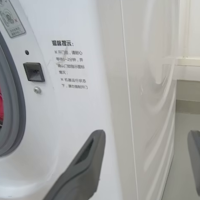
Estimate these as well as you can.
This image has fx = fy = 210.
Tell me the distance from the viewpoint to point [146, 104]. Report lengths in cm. Depth: 33.6 centimetres.
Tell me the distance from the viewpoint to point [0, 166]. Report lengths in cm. Depth: 40.8 centimetres.
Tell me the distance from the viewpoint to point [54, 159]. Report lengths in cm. Depth: 30.5 centimetres.
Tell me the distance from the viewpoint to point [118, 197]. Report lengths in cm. Depth: 27.3 centimetres.
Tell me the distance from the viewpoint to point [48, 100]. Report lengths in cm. Depth: 27.3 centimetres.
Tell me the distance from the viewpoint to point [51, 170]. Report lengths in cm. Depth: 31.4 centimetres.
